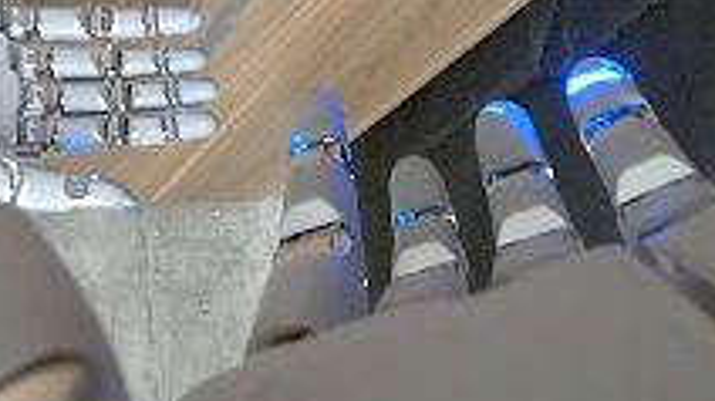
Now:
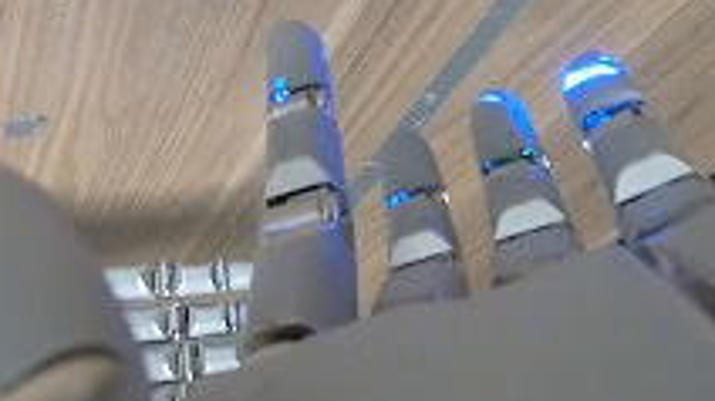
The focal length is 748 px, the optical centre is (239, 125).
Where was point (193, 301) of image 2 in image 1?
[125, 44]
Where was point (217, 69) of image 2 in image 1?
out of view
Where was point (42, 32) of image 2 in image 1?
out of view
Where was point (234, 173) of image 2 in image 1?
out of view
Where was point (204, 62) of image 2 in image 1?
out of view
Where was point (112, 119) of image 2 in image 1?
out of view
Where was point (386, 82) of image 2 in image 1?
out of view
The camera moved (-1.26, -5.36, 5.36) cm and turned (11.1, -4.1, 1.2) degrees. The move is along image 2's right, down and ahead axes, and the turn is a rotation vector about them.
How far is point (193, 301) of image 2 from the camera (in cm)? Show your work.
In image 1: (125, 44)
Lens distortion: small, but non-square pixels can throw off triangulation
Depth ≈ 41.7 cm
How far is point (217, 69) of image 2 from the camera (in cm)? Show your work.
In image 1: out of view, so can't triangulate
Depth ≈ 37.2 cm
